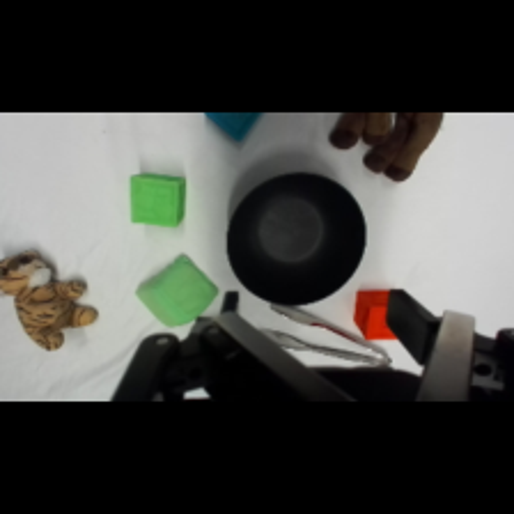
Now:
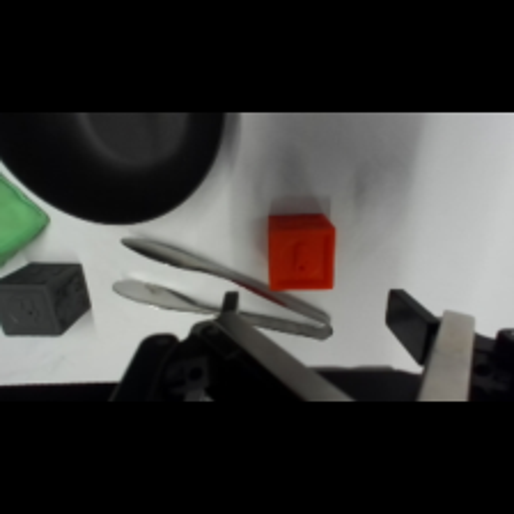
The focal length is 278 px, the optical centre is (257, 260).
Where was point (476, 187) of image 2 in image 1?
[475, 278]
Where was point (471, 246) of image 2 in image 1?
[471, 310]
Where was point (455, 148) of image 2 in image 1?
[465, 258]
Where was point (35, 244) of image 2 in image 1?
[205, 305]
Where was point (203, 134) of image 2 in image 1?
[331, 251]
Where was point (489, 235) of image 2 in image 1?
[482, 304]
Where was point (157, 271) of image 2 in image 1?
[280, 323]
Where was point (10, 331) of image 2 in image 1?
hidden
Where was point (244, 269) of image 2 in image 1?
[336, 322]
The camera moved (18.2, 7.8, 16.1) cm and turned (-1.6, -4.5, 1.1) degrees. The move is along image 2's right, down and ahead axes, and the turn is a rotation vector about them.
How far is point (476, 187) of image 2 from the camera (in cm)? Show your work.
Same point in image 1: (475, 278)
Lens distortion: small
With the camera's turn undone = (475, 278) rotated by (1.6, 4.5, -1.1) degrees = (513, 266)
Parallax in y = 266 - 187 = 79 px
Pixels from centre = 266 - 260 = 6 px
Depth = (focal length · move down - pixels from centre · move ahead) / parallax = (278 · 7.8 - 6 · 16.1) / 79 = (2168.4 - 96.6) / 79 = 2071.8 / 79 = 26.2 cm
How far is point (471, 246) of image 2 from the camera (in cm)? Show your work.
Same point in image 1: (471, 310)
Lens distortion: small
With the camera's turn undone = (471, 310) rotated by (1.6, 4.5, -1.1) degrees = (508, 301)
Parallax in y = 301 - 246 = 55 px
Pixels from centre = 301 - 260 = 41 px
Depth = (focal length · move down - pixels from centre · move ahead) / parallax = (278 · 7.8 - 41 · 16.1) / 55 = (2168.4 - 660.1) / 55 = 1508.3 / 55 = 27.4 cm
